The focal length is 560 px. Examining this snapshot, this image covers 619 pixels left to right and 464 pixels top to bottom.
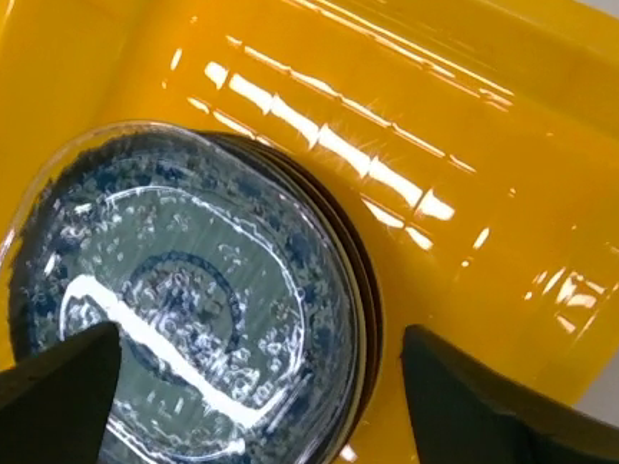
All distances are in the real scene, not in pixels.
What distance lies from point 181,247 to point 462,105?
120 mm

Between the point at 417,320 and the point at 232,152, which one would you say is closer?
the point at 232,152

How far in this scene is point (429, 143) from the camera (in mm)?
222

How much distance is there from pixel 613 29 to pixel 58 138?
0.225 metres

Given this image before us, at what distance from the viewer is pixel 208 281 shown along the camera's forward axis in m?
0.214

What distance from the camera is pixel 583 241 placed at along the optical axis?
0.667ft

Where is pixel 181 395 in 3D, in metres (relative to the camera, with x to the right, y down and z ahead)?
(-0.051, 0.066, 0.219)

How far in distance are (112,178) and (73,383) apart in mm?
122

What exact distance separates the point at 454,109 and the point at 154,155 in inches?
4.53

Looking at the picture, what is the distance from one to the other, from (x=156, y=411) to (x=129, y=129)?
11.2 centimetres

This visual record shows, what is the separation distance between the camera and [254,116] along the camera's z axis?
0.246m

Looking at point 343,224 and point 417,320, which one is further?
point 417,320

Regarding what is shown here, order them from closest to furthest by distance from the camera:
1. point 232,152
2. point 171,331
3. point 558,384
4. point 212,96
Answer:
point 558,384 < point 232,152 < point 171,331 < point 212,96

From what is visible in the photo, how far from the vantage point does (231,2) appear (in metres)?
0.247

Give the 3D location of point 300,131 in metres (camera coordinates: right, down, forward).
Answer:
(-0.004, -0.042, 0.239)

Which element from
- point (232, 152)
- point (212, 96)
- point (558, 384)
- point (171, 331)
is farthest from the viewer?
point (212, 96)

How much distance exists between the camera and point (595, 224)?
20.2 centimetres

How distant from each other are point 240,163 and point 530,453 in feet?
0.483

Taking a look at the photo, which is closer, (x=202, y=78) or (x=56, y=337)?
(x=56, y=337)

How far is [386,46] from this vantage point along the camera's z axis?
22.7 centimetres

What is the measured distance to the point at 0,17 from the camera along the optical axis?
215 mm

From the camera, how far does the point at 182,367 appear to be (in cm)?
21.9

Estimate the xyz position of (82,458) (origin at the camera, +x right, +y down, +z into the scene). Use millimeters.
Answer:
(-48, 48, 114)
